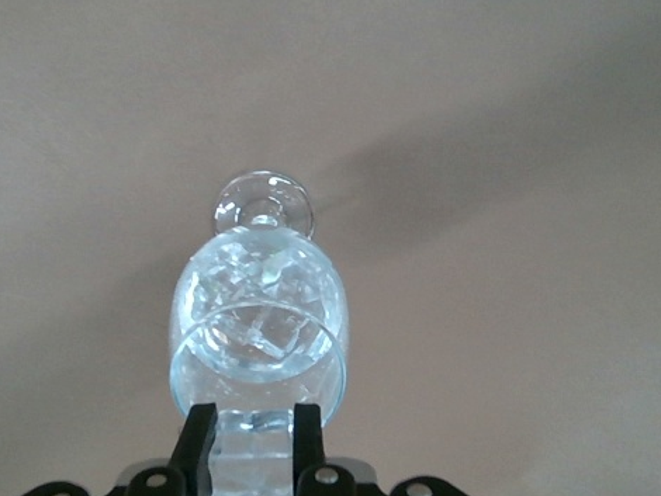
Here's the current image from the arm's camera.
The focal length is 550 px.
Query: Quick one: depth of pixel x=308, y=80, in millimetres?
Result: 352
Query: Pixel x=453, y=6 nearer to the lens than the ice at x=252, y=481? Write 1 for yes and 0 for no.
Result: 0
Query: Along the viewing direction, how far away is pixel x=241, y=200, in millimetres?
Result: 371
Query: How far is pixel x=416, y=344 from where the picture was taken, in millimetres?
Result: 428
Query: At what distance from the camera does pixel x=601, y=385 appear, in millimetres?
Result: 455
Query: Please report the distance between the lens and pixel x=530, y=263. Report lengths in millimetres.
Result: 412
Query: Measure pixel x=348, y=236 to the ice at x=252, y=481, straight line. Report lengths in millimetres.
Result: 259
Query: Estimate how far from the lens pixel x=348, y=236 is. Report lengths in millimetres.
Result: 392
